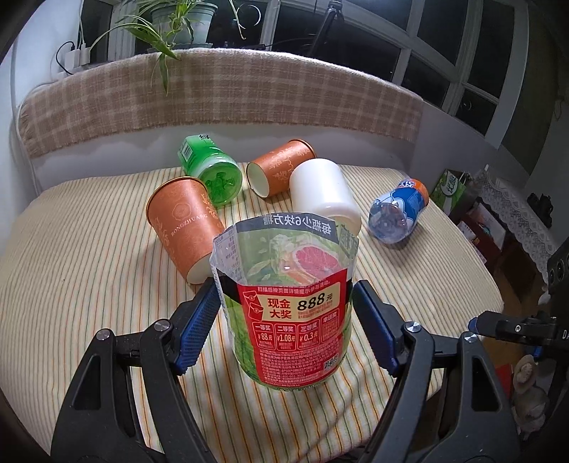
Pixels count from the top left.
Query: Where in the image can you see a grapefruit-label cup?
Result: <288, 303>
